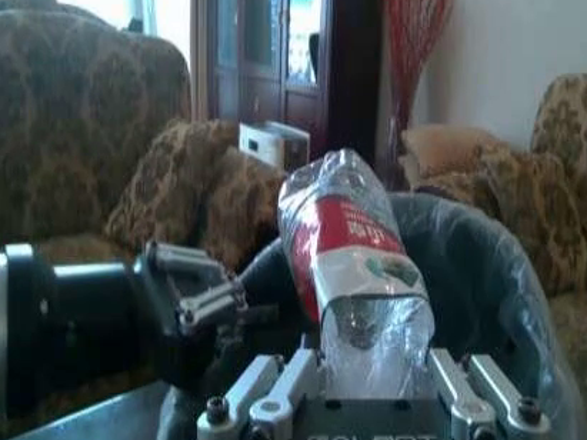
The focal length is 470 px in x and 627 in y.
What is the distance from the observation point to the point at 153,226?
150.8 cm

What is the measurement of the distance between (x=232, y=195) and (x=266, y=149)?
41.17 inches

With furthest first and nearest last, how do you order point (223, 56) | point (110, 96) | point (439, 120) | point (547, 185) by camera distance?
point (223, 56), point (439, 120), point (110, 96), point (547, 185)

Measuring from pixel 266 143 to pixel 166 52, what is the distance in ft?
2.586

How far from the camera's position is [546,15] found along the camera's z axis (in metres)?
1.991

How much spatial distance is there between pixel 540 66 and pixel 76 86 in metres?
1.931

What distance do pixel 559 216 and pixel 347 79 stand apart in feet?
4.980

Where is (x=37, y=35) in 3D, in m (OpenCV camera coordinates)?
(-0.842, -0.460, 1.585)

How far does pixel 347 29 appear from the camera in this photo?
263.3cm

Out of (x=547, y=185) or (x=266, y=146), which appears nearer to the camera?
(x=547, y=185)

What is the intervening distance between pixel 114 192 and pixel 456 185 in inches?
47.40

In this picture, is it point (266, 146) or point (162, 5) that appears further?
point (162, 5)

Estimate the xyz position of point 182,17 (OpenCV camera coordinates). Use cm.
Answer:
(-89.2, -122.4, 377.7)

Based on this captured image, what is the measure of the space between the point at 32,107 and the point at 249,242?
816mm

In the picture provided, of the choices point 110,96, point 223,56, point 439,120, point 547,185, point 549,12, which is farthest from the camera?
point 223,56

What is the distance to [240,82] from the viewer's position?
3465mm

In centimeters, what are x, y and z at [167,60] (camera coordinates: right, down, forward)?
(-48.7, -46.8, 183.9)

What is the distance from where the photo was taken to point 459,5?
7.721 feet

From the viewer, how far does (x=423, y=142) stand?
2.027 meters

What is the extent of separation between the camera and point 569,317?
1.237 metres

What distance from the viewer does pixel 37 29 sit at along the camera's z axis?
1589 millimetres

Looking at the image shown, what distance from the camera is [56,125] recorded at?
162.1 cm

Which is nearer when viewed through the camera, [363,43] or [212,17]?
[363,43]
